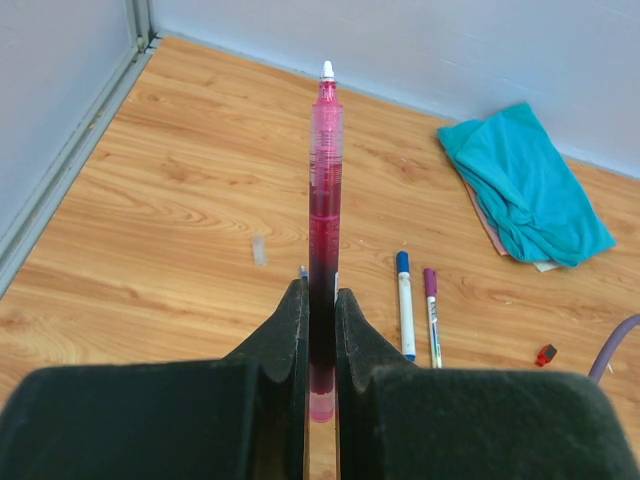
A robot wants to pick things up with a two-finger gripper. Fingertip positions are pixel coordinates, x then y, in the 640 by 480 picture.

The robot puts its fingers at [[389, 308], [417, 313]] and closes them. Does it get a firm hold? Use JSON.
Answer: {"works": true}

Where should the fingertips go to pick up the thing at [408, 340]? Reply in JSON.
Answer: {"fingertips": [[389, 299], [415, 302]]}

